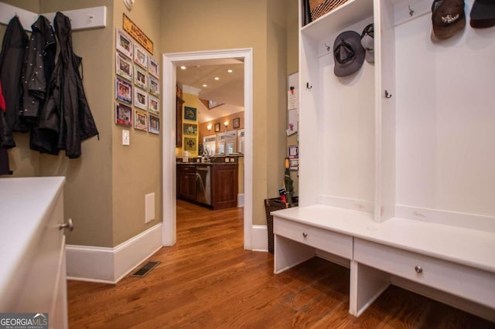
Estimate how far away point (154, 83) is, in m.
2.174
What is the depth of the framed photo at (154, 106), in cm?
217.8
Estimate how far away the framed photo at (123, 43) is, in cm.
176.1
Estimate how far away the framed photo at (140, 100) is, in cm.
198.2
